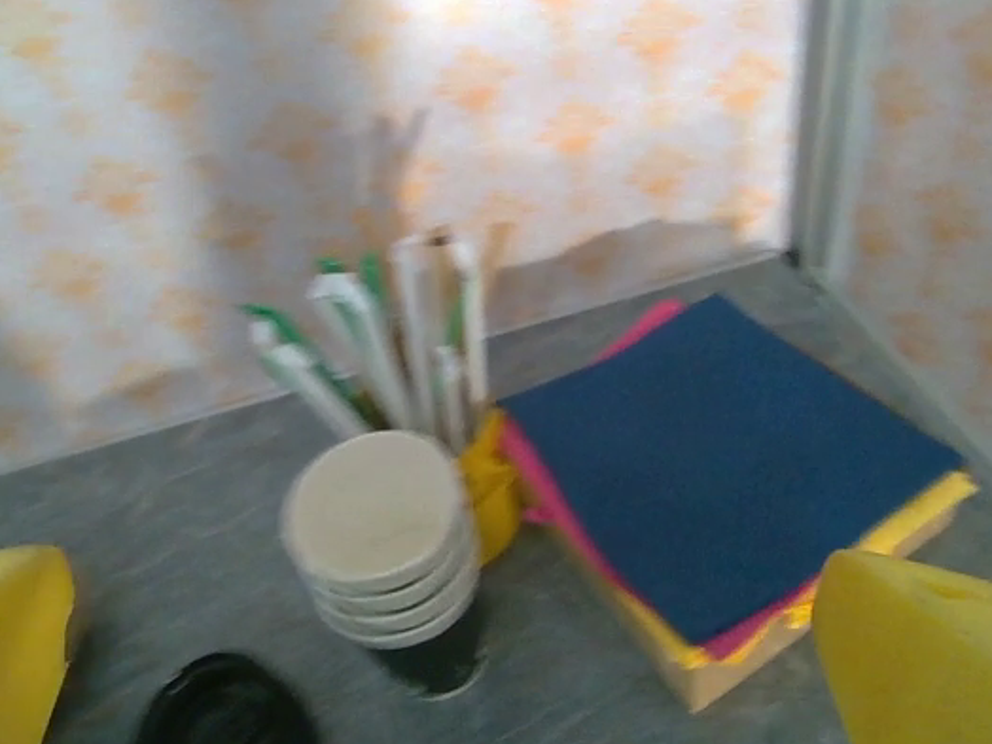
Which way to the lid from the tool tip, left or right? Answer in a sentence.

In this image, the lid sits on the gripper's left.

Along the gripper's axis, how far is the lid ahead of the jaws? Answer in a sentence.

Ignoring sideways offset, the lid is ahead of the fingertips along the gripper's pointing direction by 20.4 cm.

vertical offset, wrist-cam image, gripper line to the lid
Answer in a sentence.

In the wrist view, the vertical jog that puts the tool tip in line with the lid is 31.1 cm down.

